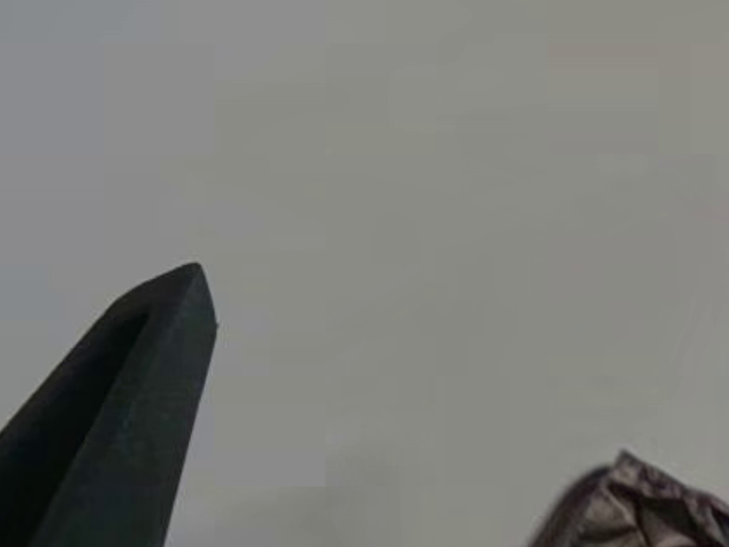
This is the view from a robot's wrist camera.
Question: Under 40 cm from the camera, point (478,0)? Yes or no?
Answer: Yes.

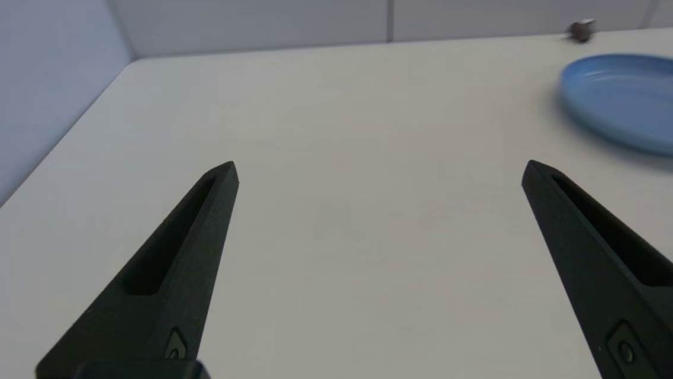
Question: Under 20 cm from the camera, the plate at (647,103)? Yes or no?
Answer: No.

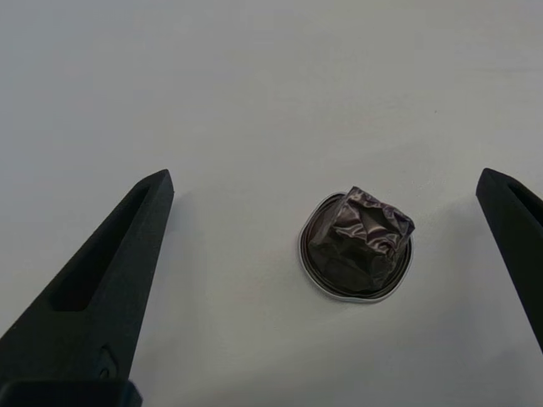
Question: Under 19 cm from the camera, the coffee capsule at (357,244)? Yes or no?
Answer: Yes.

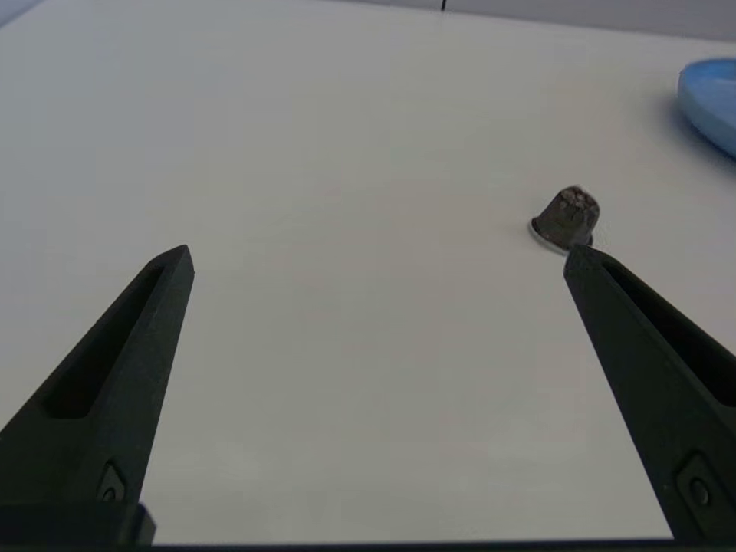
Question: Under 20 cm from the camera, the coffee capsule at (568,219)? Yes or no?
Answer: No.

